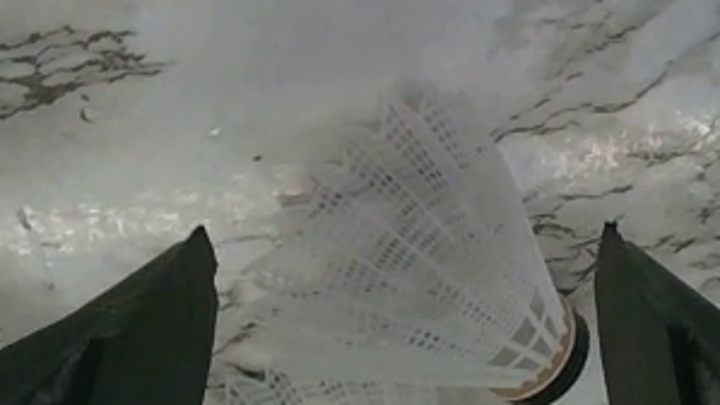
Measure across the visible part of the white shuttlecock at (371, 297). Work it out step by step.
True span ≈ 6.9 cm
Edges: (272, 346), (529, 220)
Span in the image = √((529 − 272)² + (346 − 220)²) = 286 px
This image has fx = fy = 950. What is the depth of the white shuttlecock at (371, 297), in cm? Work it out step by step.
Depth = focal length × true span ÷ span in the image = 950 × 6.9 ÷ 286 = 22.9 cm
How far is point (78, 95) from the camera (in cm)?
20.2
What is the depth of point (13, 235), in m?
0.212
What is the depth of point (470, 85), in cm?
20.8
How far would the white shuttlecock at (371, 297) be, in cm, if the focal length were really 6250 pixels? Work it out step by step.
Depth = focal length × true span ÷ span in the image = 6250 × 6.9 ÷ 286 = 150.8 cm
